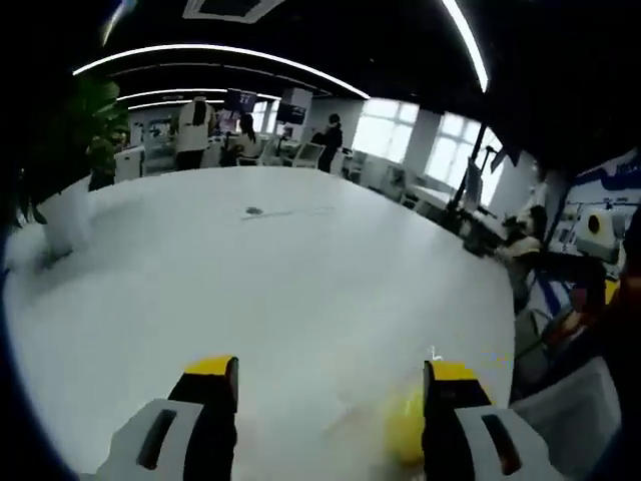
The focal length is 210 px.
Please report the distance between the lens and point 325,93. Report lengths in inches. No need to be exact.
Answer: 185
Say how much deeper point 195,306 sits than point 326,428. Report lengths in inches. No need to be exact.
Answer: 3
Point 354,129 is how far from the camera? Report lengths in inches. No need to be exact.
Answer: 185
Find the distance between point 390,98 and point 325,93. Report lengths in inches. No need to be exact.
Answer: 78
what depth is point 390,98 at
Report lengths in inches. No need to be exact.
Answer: 154
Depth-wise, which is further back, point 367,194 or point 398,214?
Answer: point 367,194
